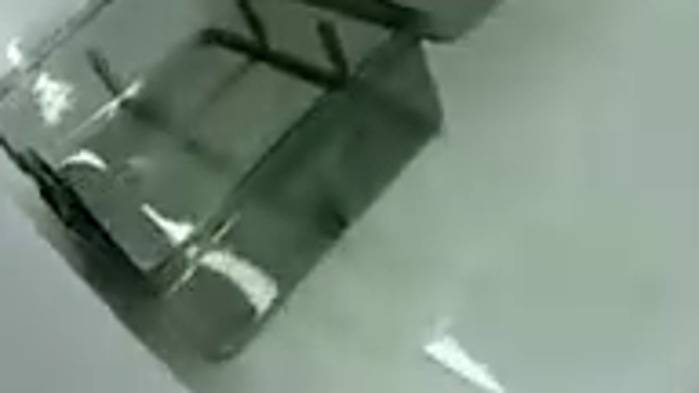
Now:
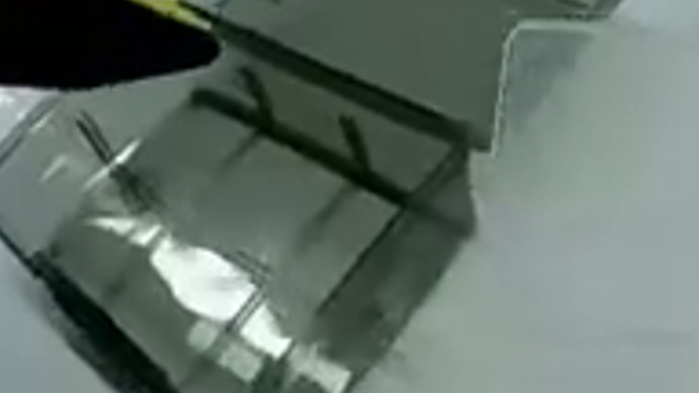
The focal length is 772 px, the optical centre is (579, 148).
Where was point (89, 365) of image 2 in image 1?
[76, 271]
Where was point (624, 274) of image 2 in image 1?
[590, 163]
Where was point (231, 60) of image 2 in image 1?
out of view
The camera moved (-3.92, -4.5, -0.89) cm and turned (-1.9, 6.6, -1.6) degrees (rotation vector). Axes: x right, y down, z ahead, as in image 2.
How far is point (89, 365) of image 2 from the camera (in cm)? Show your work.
Match in image 1: (76, 271)
Lens distortion: too large to triangulate
Depth by eye: about 22.4 cm
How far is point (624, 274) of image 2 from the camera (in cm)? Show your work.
Match in image 1: (590, 163)
Lens distortion: small
Without the rotation = (590, 163) rotated by (1.9, -6.6, 1.6) degrees = (501, 136)
Parallax in y = 136 - 274 = -138 px
Pixels from centre = 136 - 148 = -12 px
Depth = (focal length * move down - pixels from centre * move ahead) / parallax = (772 * (-4.5) - (-12) * (-0.89)) / (-138) = (-3474 - 10.68) / (-138) = -3484.68 / (-138) = 25.3 cm
